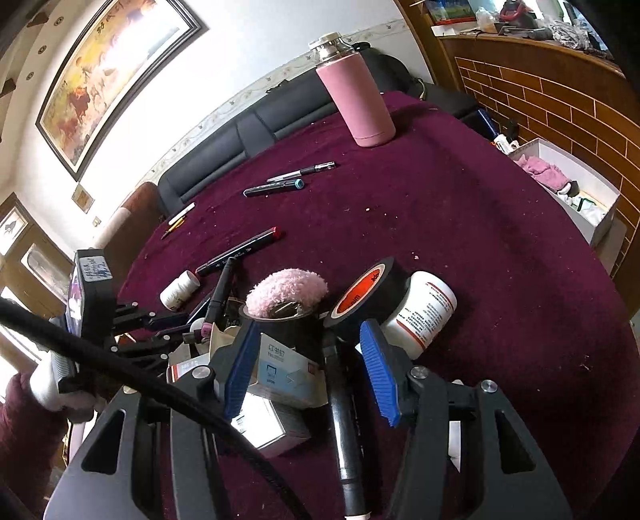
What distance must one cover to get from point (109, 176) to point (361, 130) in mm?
2278

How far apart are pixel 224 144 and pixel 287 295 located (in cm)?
144.8

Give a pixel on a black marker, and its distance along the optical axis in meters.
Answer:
[344, 420], 0.118 meters

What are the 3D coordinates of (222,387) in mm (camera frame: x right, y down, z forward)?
(-28, 40, 70)

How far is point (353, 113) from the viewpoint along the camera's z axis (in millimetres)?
294

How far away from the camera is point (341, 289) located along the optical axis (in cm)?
19.8

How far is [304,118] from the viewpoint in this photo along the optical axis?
3.950 feet

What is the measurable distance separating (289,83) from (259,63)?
10.65 inches

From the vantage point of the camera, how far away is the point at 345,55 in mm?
231

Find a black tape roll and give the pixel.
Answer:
(360,300)

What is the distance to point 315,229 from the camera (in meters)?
0.267

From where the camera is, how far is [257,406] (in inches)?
4.93

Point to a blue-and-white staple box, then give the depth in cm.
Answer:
(280,368), 13.1 cm

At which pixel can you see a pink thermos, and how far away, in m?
(356, 100), 0.276 m

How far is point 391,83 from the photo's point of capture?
100.5cm

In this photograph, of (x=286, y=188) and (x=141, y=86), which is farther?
(x=141, y=86)

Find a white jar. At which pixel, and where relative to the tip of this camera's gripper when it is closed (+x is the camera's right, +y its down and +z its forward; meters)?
(424, 312), offset (0.060, -0.011, -0.011)

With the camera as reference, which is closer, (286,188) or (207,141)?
(286,188)

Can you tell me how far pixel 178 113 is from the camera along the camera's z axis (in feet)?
4.311

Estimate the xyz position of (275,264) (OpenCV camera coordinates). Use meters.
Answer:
(-0.034, 0.001, 0.265)

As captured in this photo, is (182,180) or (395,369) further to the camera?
(182,180)

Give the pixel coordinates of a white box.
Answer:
[568,188]

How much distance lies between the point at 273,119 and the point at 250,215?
1.115m
